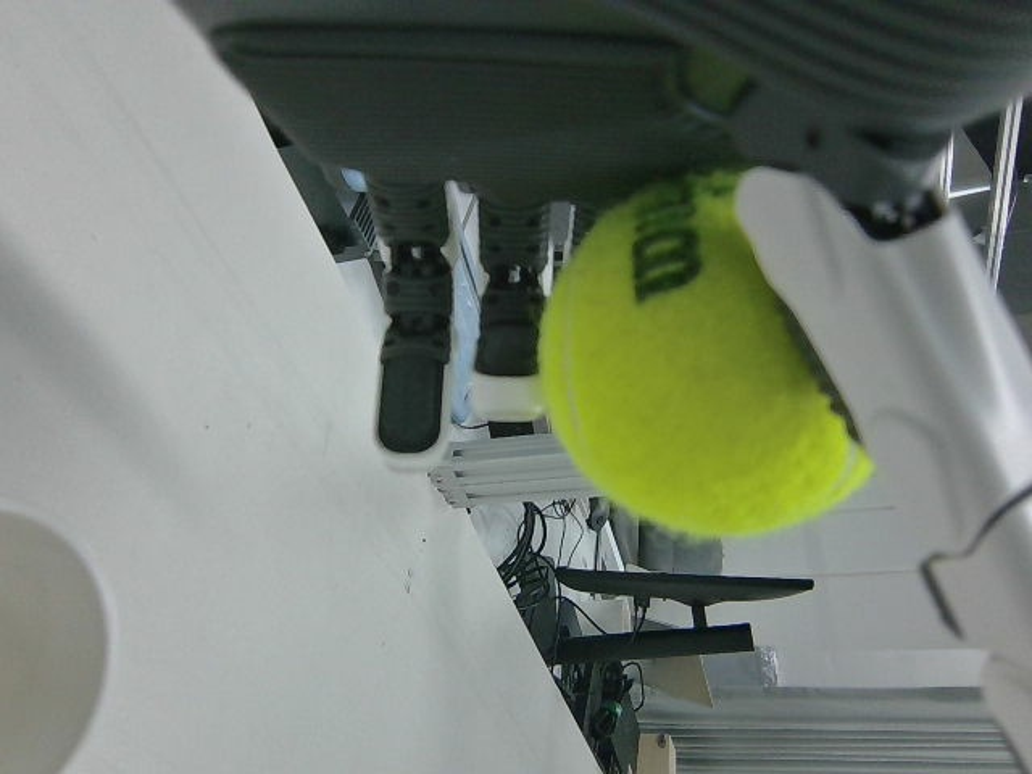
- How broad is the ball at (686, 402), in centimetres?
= 3.9
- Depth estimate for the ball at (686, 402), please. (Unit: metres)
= 0.101
